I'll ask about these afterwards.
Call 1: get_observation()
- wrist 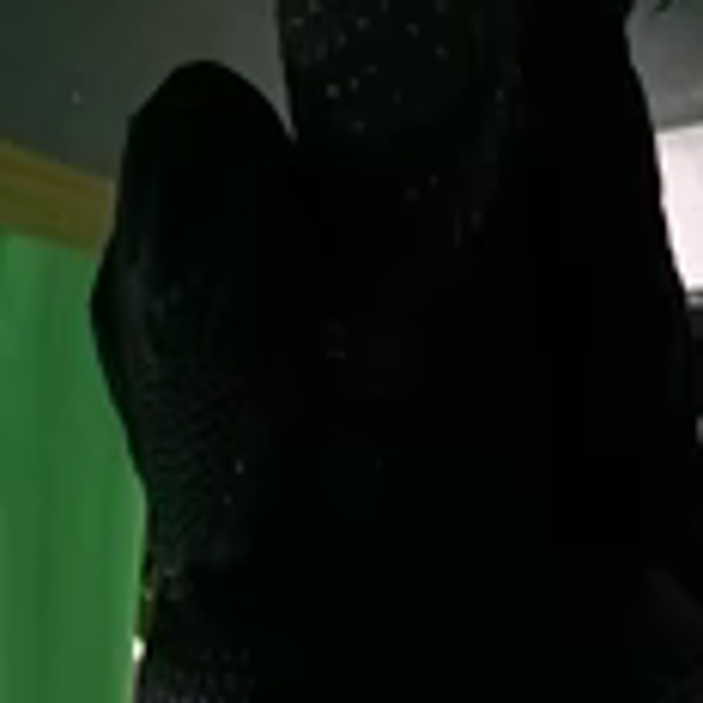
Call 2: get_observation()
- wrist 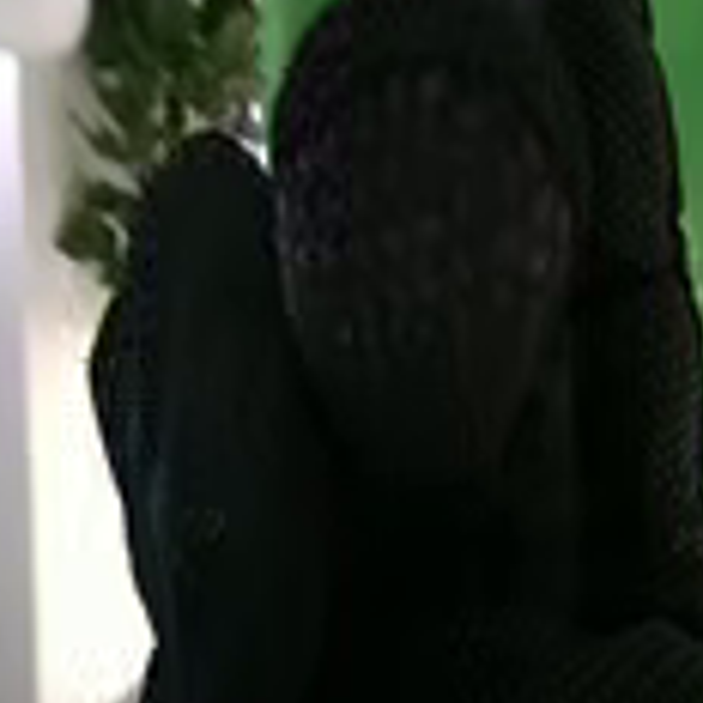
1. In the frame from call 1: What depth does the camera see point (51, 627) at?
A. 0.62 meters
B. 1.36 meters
B
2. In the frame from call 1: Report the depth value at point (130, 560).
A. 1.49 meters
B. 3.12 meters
A
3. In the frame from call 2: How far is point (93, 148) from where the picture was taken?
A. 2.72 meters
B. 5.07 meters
A
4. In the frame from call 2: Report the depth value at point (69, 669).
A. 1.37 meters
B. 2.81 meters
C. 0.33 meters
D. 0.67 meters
B
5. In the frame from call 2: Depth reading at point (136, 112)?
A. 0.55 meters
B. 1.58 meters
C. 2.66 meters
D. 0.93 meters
C
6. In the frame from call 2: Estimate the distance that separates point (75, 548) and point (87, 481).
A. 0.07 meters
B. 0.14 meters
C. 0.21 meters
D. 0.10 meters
B
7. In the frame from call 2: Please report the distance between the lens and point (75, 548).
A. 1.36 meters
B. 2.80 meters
B
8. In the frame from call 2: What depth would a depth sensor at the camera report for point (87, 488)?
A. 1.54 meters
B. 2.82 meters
B
